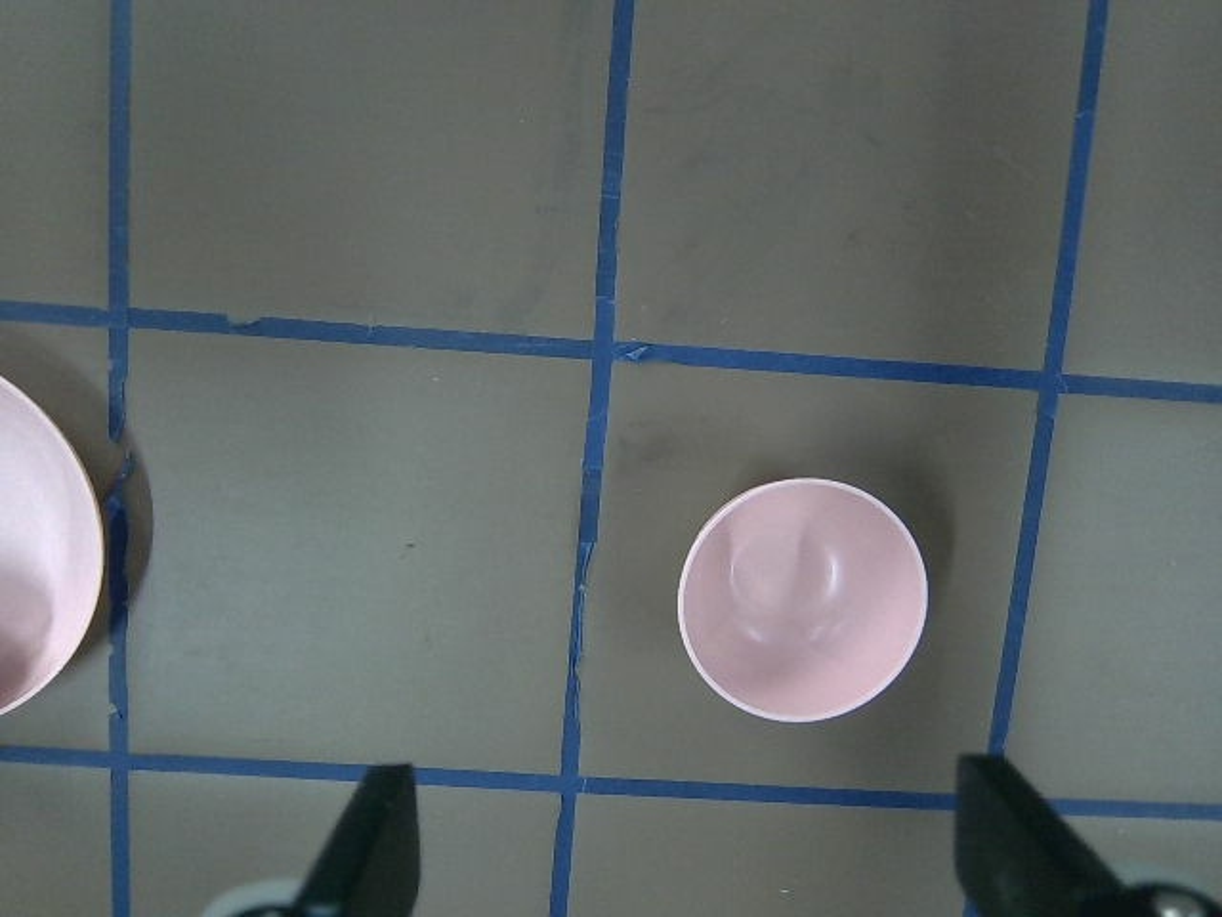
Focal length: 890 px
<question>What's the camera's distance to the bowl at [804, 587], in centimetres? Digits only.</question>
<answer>47.3</answer>
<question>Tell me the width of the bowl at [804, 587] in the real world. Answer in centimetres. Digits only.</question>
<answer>11.8</answer>
